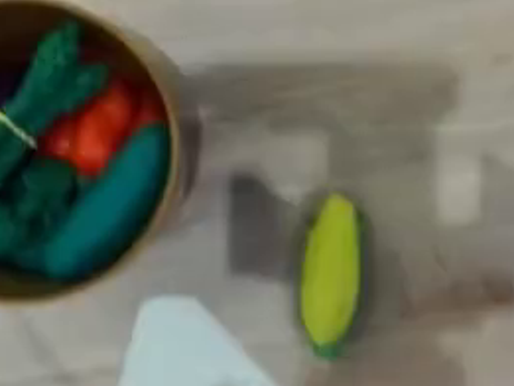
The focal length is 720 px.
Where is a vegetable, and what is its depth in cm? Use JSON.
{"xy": [329, 270], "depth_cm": 40.7}
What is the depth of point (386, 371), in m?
0.433
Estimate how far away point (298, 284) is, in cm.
43.1
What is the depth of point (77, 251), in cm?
34.1
